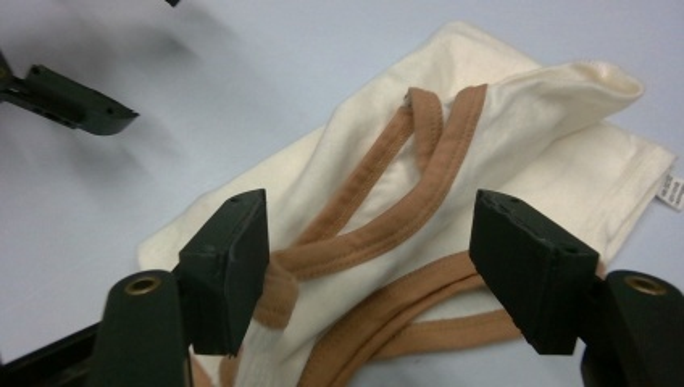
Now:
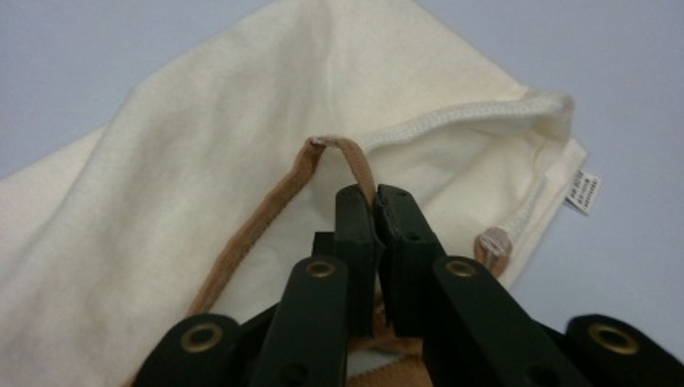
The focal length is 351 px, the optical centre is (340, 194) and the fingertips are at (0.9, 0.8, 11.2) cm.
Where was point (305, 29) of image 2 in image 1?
[437, 70]
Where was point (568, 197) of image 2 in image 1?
[658, 196]
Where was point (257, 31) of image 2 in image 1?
[406, 71]
